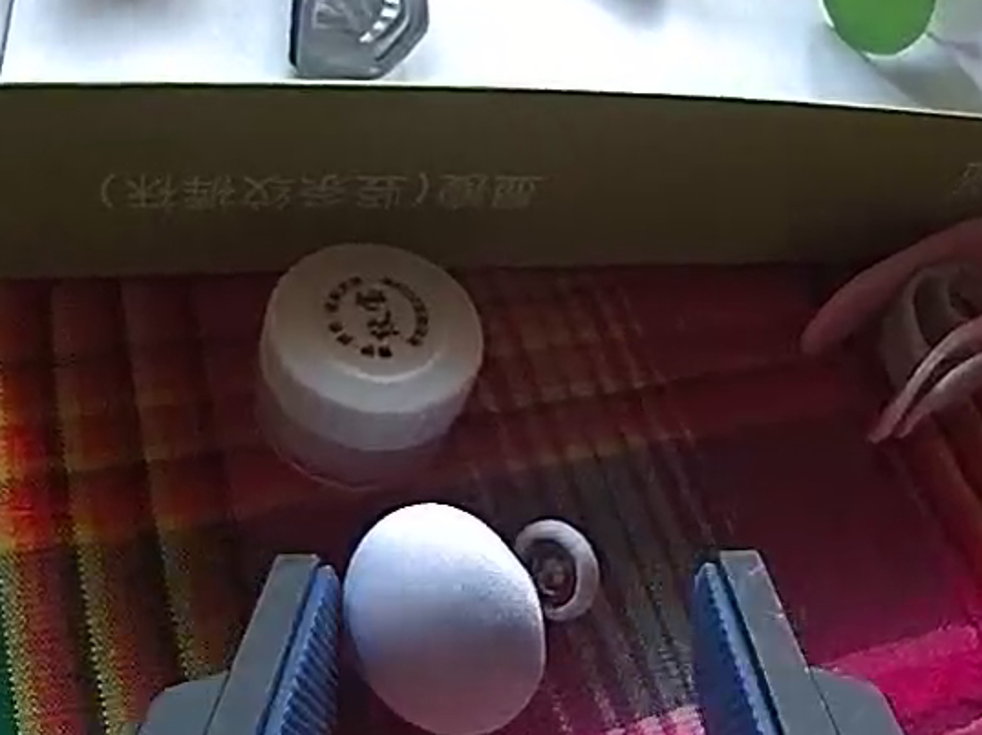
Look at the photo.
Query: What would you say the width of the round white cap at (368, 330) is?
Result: 2.5 centimeters.
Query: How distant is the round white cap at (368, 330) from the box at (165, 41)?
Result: 8.1 centimeters.
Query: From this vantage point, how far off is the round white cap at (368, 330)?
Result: 13.4 centimeters.
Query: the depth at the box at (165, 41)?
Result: 18.4 centimeters.
